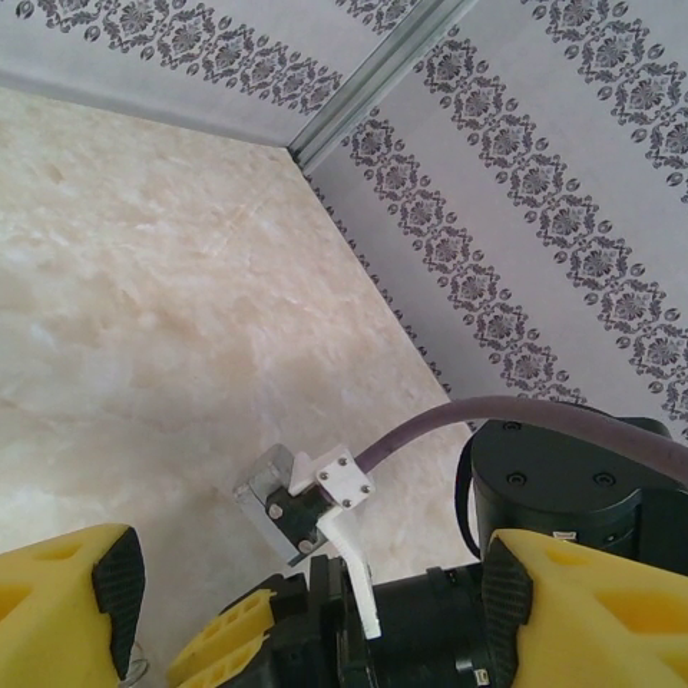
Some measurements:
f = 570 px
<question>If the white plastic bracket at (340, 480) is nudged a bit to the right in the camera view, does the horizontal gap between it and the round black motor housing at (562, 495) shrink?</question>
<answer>yes</answer>
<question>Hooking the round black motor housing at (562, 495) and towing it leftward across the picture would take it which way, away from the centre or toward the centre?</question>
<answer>toward the centre</answer>
